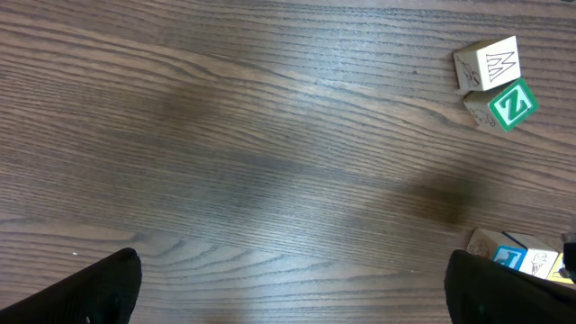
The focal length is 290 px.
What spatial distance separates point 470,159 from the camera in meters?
0.260

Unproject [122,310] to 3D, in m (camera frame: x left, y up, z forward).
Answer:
(0.049, -0.043, 0.085)

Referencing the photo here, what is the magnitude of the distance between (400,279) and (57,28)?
1.192 ft

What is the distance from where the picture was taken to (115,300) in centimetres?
8.1

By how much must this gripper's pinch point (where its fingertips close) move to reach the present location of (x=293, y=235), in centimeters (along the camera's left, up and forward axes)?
(-0.6, -3.3, 17.5)

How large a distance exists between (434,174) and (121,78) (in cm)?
27.2

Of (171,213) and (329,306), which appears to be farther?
(329,306)

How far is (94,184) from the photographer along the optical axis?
24.5 centimetres

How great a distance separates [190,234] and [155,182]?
56 mm

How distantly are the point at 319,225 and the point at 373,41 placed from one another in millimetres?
162

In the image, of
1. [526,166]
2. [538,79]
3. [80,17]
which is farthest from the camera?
[526,166]

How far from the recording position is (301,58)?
0.226 meters

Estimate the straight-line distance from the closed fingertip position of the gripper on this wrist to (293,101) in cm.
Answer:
16.3

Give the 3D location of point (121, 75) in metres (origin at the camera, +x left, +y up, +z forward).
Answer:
(0.128, 0.067, 0.221)

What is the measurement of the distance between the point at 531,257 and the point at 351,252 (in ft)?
0.518

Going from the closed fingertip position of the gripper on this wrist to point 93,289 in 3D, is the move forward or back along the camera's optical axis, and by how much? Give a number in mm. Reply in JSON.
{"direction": "back", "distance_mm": 23}

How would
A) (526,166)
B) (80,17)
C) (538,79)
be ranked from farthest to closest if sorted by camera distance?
(526,166) → (538,79) → (80,17)

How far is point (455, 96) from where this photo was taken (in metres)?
0.242

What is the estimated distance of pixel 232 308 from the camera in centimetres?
29.0

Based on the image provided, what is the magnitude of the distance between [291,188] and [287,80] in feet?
0.299

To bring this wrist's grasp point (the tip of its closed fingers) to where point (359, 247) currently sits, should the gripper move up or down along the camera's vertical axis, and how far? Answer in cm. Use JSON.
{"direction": "down", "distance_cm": 4.7}

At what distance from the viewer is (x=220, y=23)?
0.708 ft

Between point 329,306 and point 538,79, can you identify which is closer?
point 538,79

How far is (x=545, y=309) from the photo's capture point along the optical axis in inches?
2.37

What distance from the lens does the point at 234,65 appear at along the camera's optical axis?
22.5 cm

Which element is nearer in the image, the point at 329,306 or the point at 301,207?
the point at 301,207

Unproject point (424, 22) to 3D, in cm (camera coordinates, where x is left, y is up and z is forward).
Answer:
(-10.5, 10.8, 22.4)
